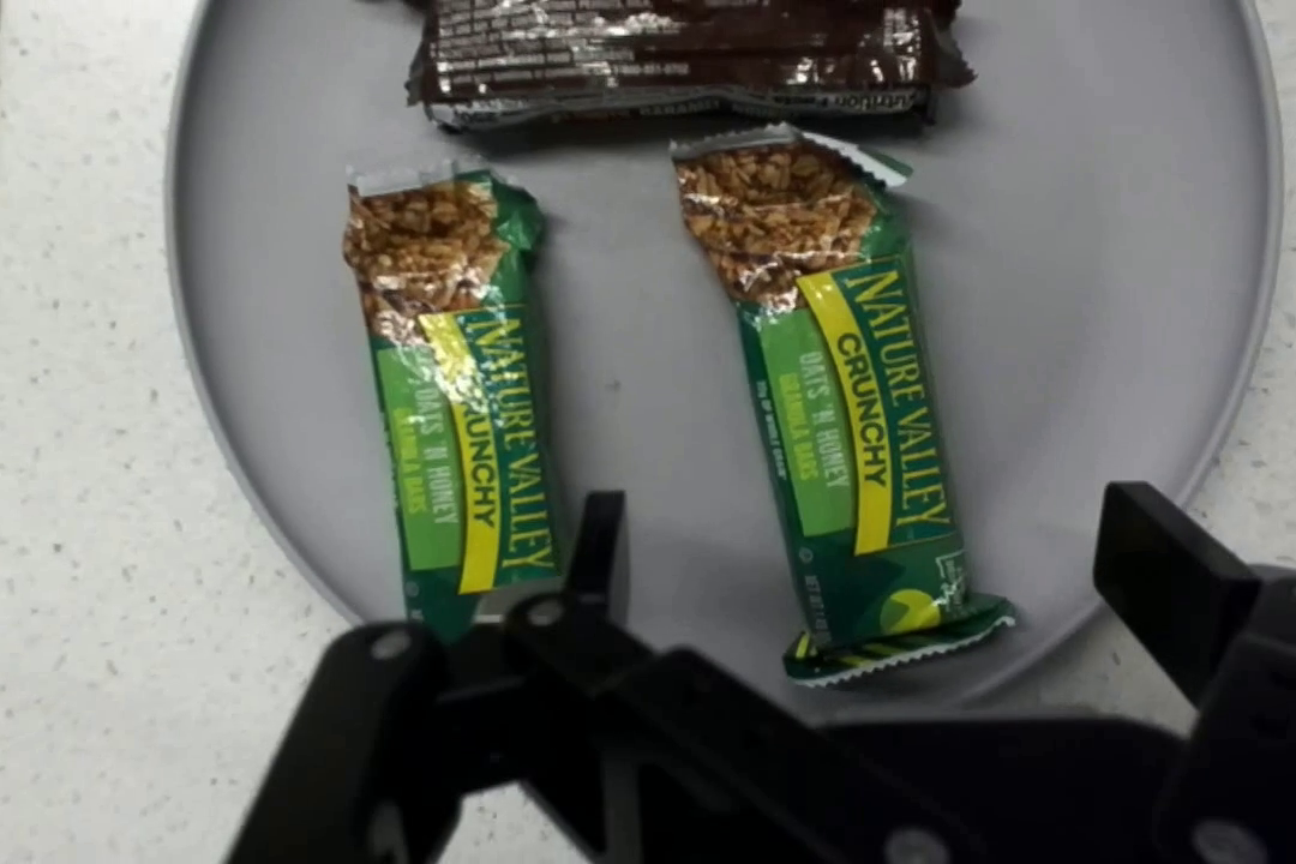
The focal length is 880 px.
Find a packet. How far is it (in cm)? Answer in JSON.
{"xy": [790, 214], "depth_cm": 20.3}
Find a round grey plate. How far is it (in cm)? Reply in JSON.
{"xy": [1093, 190], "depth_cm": 21.3}
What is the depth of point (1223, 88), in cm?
20.0
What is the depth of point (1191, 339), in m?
0.208
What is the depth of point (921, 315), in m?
0.221
